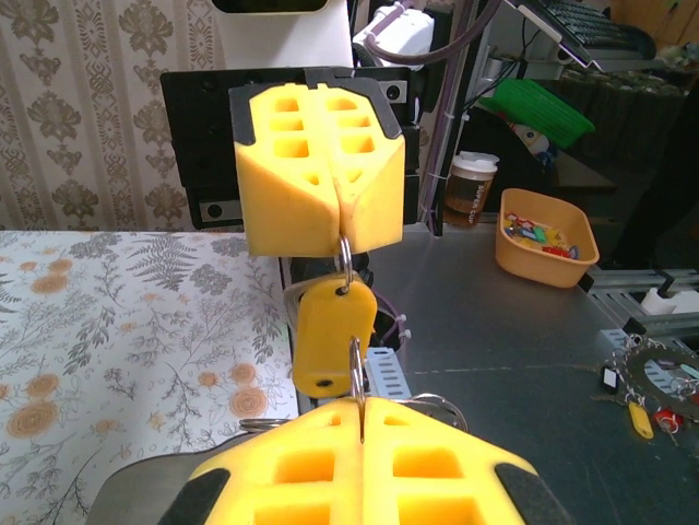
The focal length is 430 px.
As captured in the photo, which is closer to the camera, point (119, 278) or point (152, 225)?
point (119, 278)

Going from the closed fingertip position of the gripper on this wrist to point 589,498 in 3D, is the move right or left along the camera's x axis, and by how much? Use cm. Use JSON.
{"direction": "right", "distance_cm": 23.5}

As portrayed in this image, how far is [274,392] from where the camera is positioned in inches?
18.64

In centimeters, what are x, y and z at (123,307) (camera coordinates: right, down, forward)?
(-29.6, 5.8, 54.5)

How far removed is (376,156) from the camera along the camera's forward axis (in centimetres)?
12.0

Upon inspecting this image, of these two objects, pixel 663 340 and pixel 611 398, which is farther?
pixel 663 340

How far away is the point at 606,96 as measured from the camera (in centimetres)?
359.3

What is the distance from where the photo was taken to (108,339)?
500mm

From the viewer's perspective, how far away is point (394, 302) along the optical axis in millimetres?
635

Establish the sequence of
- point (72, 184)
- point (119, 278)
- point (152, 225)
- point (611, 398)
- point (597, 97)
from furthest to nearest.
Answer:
1. point (597, 97)
2. point (152, 225)
3. point (72, 184)
4. point (119, 278)
5. point (611, 398)

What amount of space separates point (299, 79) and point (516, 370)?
1.648ft

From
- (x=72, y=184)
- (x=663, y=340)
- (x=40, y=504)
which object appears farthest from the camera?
(x=72, y=184)

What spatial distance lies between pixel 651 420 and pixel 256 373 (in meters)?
0.481

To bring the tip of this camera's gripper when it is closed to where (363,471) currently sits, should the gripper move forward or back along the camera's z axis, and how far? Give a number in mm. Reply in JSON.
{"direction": "back", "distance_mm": 31}

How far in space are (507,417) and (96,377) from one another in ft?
1.510

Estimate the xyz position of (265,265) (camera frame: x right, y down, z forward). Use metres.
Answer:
(-0.136, 0.003, 0.665)

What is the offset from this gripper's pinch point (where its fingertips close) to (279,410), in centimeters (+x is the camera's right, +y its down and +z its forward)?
(-8.1, 12.4, 36.2)

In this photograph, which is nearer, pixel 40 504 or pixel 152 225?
pixel 40 504

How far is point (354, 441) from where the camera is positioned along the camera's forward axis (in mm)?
71

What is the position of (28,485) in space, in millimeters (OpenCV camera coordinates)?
(-277, 189, 360)

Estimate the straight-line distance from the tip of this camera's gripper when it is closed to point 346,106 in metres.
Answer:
0.100

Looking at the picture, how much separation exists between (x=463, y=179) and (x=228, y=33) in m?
0.693

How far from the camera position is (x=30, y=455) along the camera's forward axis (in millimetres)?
379

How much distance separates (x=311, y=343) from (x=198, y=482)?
0.062 metres

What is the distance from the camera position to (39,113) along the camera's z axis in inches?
24.36

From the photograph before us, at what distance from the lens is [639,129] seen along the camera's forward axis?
360.1cm

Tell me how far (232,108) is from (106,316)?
0.494m
